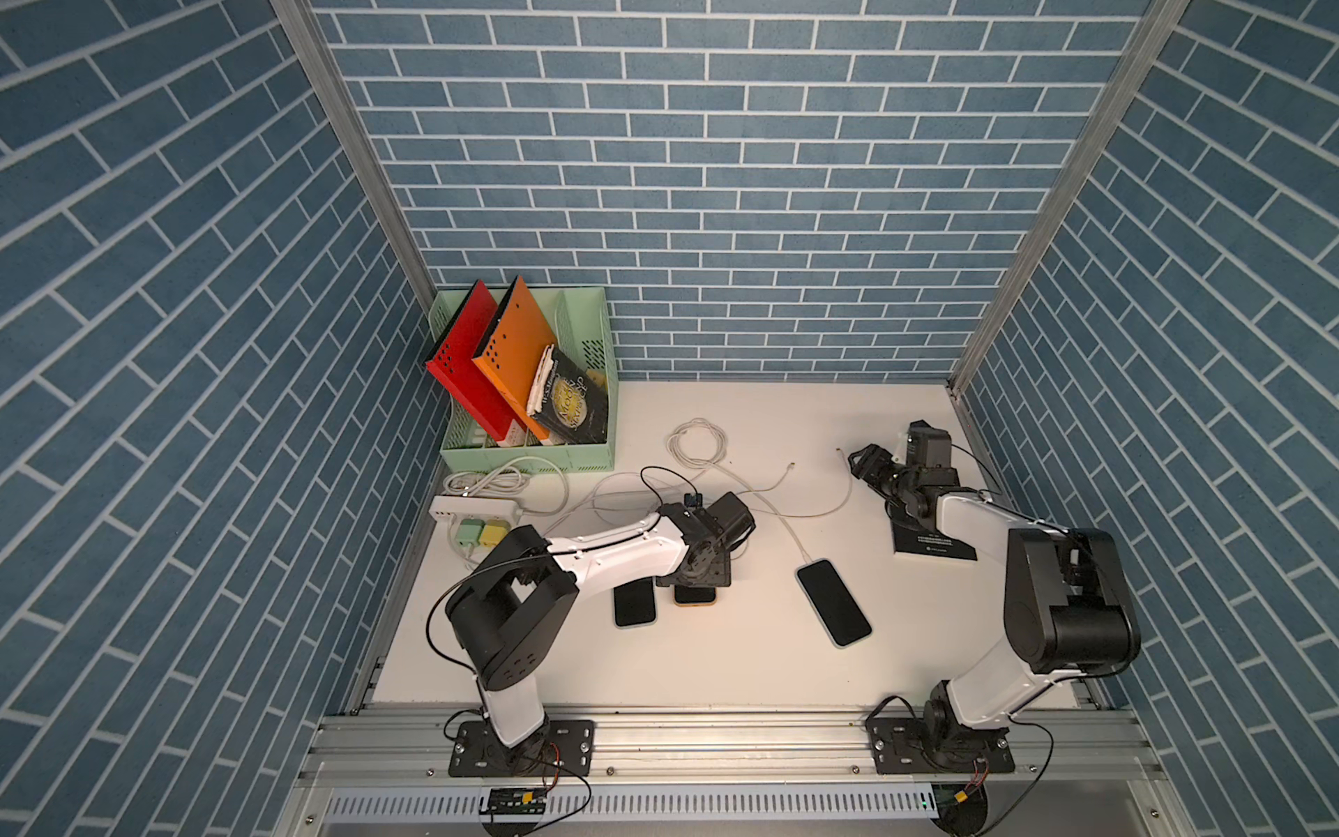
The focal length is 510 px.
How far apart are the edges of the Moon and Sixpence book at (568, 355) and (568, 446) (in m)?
0.178
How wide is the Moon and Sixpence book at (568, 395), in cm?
18.9
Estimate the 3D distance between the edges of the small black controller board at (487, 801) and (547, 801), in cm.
8.8
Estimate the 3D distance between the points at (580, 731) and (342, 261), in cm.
81.9
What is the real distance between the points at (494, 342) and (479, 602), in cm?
51.5
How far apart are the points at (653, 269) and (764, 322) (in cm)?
27.3
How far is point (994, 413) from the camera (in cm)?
114.0
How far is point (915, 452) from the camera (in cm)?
78.7
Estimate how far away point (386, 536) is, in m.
0.940
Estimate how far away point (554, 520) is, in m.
0.986
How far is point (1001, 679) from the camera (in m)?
0.562
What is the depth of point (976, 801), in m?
0.722
